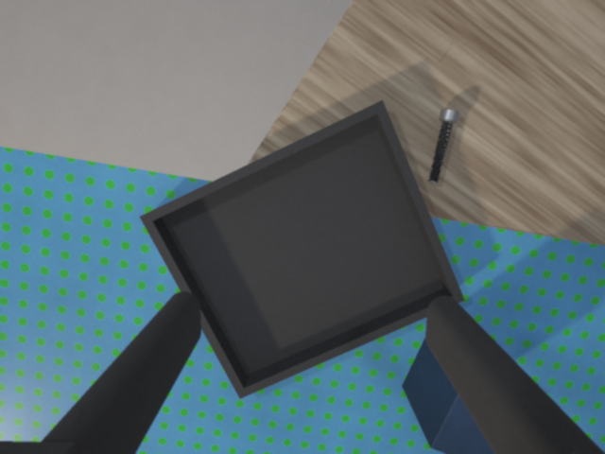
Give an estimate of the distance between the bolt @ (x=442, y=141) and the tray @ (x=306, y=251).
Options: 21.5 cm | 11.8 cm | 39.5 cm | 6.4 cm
11.8 cm
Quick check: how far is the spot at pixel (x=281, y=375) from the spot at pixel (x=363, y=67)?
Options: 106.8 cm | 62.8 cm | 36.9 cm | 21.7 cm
21.7 cm
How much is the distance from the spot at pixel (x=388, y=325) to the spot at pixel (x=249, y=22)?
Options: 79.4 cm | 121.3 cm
79.4 cm
